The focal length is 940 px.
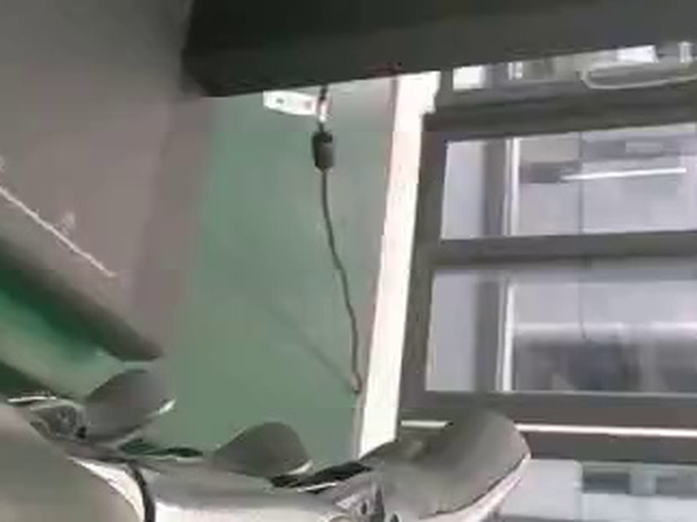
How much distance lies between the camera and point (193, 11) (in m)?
0.478

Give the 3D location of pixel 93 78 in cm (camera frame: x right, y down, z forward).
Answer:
(-11.2, -8.0, 39.9)

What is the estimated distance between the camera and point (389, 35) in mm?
431

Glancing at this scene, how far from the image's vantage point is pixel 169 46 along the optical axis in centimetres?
45.9

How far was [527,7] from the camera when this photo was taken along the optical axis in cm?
40.9

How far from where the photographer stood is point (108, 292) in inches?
16.09

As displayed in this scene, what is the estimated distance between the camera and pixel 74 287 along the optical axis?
0.387 m

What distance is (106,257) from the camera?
16.13 inches

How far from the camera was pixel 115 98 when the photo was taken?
41.5 centimetres

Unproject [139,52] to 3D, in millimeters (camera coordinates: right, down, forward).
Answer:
(-100, -99, 433)

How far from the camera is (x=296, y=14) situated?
17.76 inches
